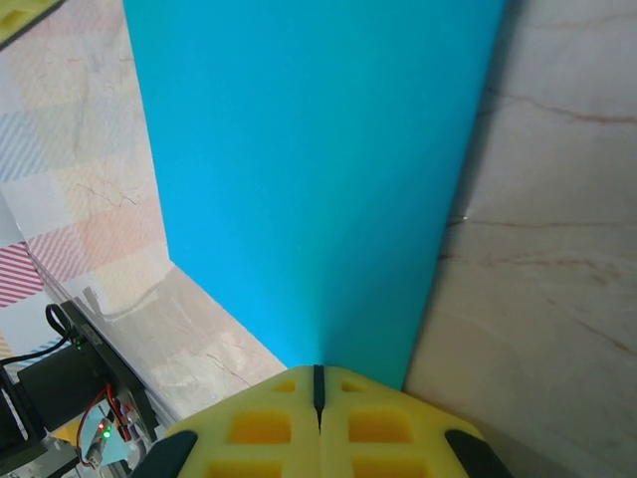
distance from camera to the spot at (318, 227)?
7.6 cm
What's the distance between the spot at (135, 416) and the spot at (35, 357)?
12.0 cm
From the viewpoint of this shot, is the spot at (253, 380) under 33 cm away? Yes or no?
yes
